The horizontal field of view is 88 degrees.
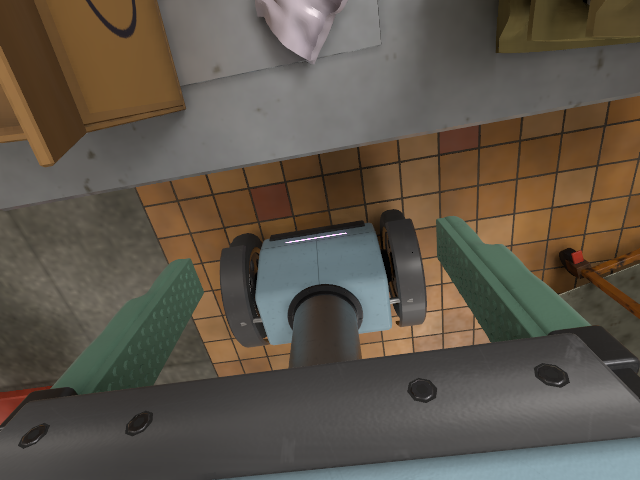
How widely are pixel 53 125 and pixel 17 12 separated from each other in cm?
4.5

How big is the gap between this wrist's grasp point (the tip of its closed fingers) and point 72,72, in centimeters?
17.4

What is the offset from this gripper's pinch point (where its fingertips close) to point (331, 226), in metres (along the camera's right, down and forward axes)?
(0.038, -0.049, 0.855)

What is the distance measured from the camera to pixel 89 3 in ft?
0.676

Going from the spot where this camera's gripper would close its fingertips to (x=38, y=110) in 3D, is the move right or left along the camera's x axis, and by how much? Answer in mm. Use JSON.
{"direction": "left", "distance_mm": 78}

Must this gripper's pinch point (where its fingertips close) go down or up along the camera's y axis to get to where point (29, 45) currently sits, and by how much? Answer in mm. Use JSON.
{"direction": "up", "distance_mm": 75}

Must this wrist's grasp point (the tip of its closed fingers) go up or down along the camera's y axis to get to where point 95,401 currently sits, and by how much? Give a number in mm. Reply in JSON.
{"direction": "down", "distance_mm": 24}

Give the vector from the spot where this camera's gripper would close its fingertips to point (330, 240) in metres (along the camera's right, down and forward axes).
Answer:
(0.033, -0.007, 0.792)

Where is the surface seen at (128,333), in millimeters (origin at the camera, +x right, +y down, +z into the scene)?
(-62, 30, 108)

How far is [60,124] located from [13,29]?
3.0 centimetres

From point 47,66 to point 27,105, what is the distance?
0.234ft

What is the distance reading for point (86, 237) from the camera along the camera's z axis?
1.185 meters

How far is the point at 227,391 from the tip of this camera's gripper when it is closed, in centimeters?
9.3

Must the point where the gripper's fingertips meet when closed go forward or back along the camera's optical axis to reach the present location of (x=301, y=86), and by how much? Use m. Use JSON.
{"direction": "forward", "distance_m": 0.177}

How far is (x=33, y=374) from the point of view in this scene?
4.884ft

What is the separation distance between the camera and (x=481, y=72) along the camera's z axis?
323 mm

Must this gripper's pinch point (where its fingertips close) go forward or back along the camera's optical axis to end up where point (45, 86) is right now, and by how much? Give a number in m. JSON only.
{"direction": "back", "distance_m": 0.035}

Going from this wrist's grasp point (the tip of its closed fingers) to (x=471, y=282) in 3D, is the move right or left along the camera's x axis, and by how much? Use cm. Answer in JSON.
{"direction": "right", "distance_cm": 5.4}

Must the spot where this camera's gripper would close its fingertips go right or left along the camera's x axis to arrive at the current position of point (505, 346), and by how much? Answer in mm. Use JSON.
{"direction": "right", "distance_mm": 37}

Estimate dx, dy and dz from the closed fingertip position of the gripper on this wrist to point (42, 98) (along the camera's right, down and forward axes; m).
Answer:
(-0.086, -0.053, -0.046)
